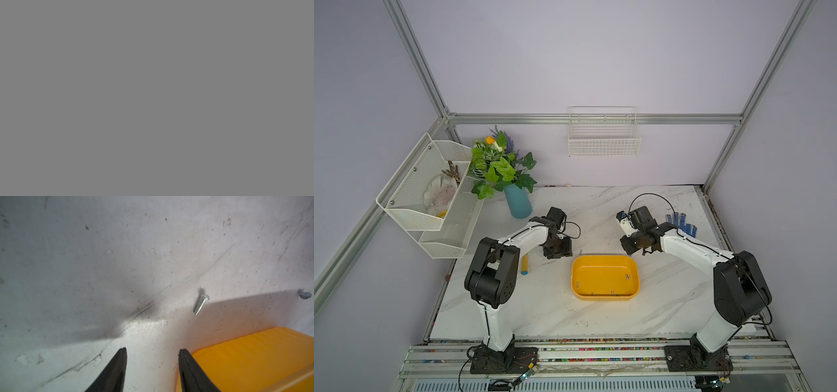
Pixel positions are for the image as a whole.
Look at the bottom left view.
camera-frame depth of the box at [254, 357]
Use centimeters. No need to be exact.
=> 13 centimeters
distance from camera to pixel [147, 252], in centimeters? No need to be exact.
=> 9 centimeters
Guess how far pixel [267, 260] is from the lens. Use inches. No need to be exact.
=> 5 inches
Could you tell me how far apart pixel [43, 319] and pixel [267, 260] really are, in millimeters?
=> 235 millimeters
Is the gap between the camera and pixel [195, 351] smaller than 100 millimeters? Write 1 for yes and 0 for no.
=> 0
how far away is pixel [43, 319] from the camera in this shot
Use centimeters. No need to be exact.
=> 8 centimeters
